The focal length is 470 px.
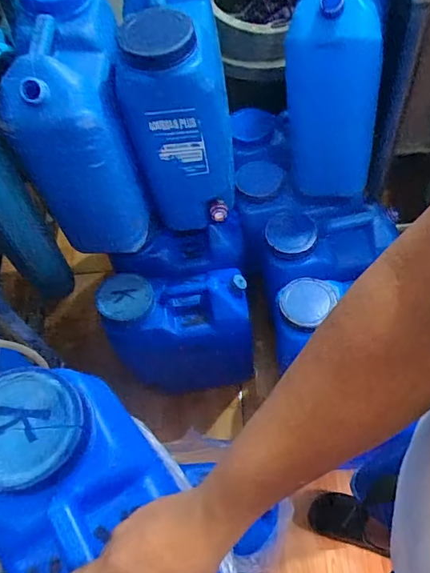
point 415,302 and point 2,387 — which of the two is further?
point 2,387

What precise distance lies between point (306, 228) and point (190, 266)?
0.297 meters

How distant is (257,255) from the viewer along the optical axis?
1.217 meters

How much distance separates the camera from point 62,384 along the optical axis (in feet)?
1.532

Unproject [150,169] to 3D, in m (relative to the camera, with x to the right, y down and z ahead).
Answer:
(-0.120, -0.221, 0.925)

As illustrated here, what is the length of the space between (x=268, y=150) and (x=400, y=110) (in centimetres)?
37.9

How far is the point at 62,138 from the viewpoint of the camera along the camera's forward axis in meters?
0.832

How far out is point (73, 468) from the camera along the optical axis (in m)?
0.436

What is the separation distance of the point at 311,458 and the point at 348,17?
789 millimetres

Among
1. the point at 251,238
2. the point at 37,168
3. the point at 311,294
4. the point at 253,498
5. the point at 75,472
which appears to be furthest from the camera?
the point at 251,238

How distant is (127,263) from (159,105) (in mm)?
424

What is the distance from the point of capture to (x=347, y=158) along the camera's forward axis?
1.136m

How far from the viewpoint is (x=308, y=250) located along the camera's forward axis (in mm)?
1073

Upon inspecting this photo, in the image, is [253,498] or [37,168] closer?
[253,498]

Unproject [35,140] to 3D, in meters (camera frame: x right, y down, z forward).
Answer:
(-0.300, -0.243, 0.837)

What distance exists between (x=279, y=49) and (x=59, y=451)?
3.803 ft

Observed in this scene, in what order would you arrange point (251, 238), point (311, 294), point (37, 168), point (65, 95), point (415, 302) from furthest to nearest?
point (251, 238)
point (311, 294)
point (37, 168)
point (65, 95)
point (415, 302)

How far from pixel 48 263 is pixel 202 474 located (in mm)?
594

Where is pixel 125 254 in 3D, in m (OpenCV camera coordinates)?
(-0.207, -0.073, 1.120)

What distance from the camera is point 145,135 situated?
854mm

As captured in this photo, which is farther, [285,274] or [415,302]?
[285,274]

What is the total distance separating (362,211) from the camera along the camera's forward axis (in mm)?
1102

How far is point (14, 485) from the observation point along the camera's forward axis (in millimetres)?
415
